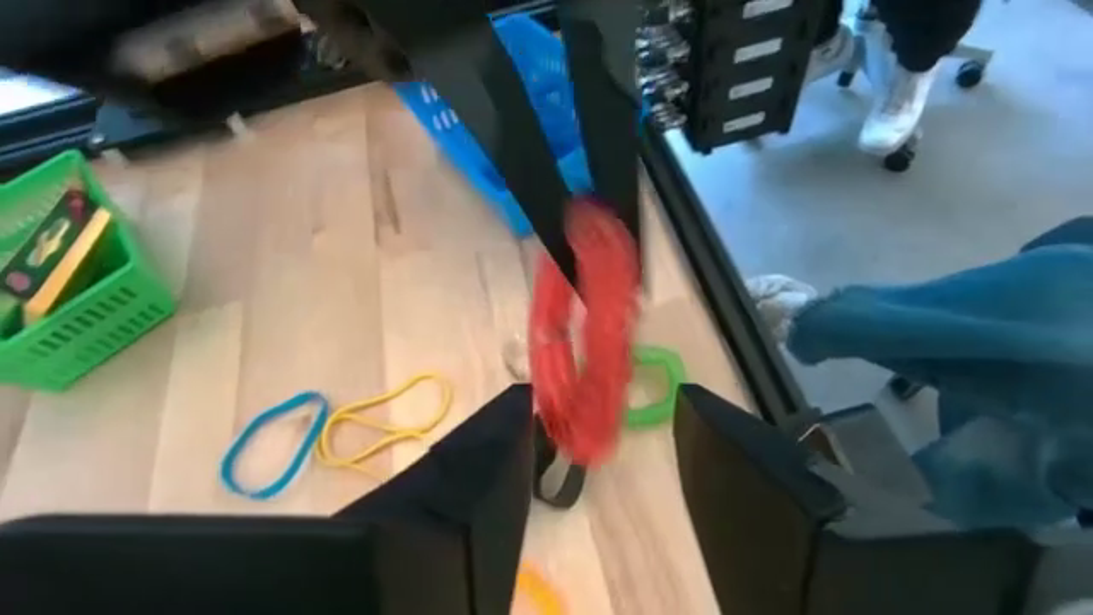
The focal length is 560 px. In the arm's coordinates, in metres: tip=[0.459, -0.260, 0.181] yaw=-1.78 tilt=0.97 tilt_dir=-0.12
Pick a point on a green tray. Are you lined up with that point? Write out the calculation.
Green tray: at (65, 344)
Spot straight below the gripper: (602, 409)
Gap right in the image ≈ -0.326 m
Gap up in the image ≈ 0.127 m
Image right, in the arm's axes = (cos(yaw), sin(yaw)) = (cos(-1.78), sin(-1.78)) = (-0.208, -0.978)
Image up, in the arm's axes = (-sin(yaw), cos(yaw)) = (0.978, -0.208)
Move = gap right × image right + gap up × image up = -0.326 × (-0.208, -0.978) + 0.127 × (0.978, -0.208) = (0.192, 0.292) m
Target = tip + move = (0.459, -0.260) + (0.192, 0.292) = (0.651, 0.032) m
Distance to move = √(0.192² + 0.292²) = 0.349 m
Lined up (within 0.02 m)? 0.349 ≥ 0.02, so no
